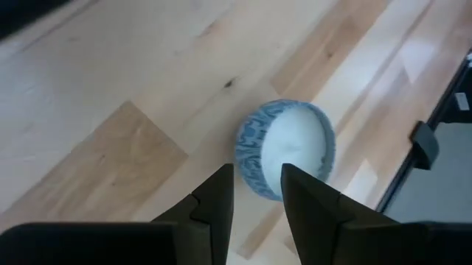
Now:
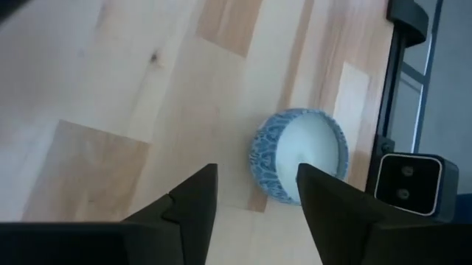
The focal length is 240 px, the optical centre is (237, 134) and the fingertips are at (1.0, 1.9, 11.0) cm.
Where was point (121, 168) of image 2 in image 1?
[154, 166]
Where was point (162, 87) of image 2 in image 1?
[223, 112]
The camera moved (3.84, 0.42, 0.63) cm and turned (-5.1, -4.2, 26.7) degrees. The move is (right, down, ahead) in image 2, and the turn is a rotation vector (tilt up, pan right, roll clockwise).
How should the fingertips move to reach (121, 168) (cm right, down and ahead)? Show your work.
Match in image 1: (154, 166)
Lens distortion: small
Corrected for the turn = (154, 166) rotated by (5.1, 4.2, -26.7) degrees = (191, 173)
Shift in x = 191 - 121 = 70 px
Pixels from centre = 191 - 237 = -46 px
Depth = (focal length · move right - pixels from centre · move ahead) / shift = (240 · 3.84 - (-46) · 0.63) / 70 = (921.6 - (-28.98)) / 70 = 950.58 / 70 = 13.6 cm
Right of the camera = (x - centre x) · depth / focal length = (121 - 237) · 13.6 / 240 = -6.6 cm
Down from the camera = (y - centre y) · depth / focal length = (168 - 134) · 13.6 / 240 = 1.9 cm
From the fingertips = (right, down, depth) - fingertips = (-6.6, 1.9, 13.6) - (1.0, 1.9, 11.0) = (-7.6, 0.0, 2.6) cm
Would the fingertips close on that exact spot? no
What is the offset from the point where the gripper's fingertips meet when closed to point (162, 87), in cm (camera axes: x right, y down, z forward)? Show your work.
Match in image 1: (223, 112)
Lens distortion: small
Corrected for the turn = (223, 112) rotated by (5.1, 4.2, -26.7) degrees = (227, 96)
Shift in x = 227 - 162 = 65 px
Pixels from centre = 227 - 237 = -10 px
Depth = (focal length · move right - pixels from centre · move ahead) / shift = (240 · 3.84 - (-10) · 0.63) / 65 = (921.6 - (-6.3)) / 65 = 927.9 / 65 = 14.3 cm
Right of the camera = (x - centre x) · depth / focal length = (162 - 237) · 14.3 / 240 = -4.5 cm
Down from the camera = (y - centre y) · depth / focal length = (87 - 134) · 14.3 / 240 = -2.8 cm
From the fingertips = (right, down, depth) - fingertips = (-4.5, -2.8, 14.3) - (1.0, 1.9, 11.0) = (-5.5, -4.7, 3.3) cm
Would the fingertips close on that exact spot? no
